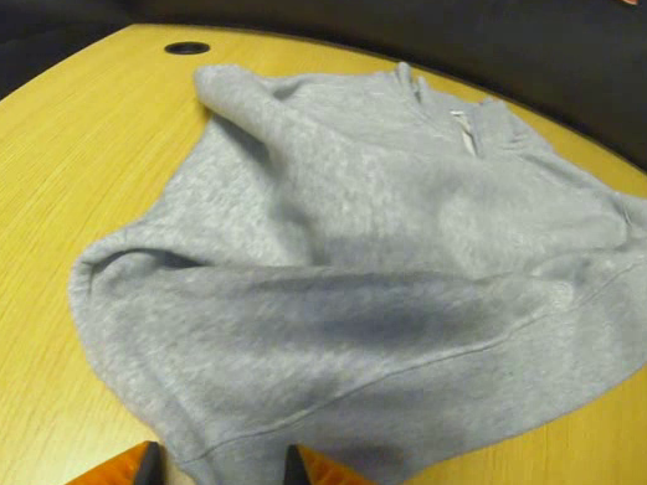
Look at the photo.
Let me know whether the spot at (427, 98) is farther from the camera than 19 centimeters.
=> Yes
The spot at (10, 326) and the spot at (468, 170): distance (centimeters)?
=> They're about 28 centimeters apart.
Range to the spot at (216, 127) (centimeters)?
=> 25 centimeters, roughly.
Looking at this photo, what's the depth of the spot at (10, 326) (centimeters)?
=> It's 14 centimeters away.
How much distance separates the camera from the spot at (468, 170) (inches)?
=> Maybe 10 inches.
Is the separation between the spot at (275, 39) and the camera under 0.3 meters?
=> No
